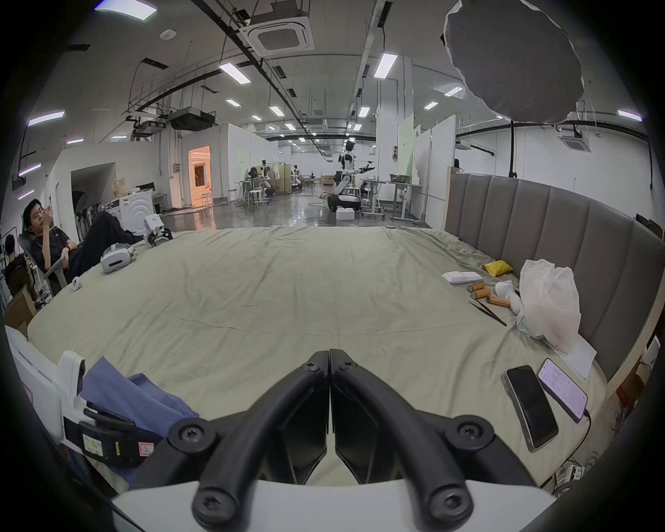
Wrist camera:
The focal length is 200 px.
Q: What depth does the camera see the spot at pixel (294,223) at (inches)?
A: 130.9 in.
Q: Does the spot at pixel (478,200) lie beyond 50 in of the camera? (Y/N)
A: N.
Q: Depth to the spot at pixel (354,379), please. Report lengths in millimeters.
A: 72 mm.
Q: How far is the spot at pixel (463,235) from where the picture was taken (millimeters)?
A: 832 mm.
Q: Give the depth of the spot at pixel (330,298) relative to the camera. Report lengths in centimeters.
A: 44.3 cm.
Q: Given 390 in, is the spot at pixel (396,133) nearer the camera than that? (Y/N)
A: Y.
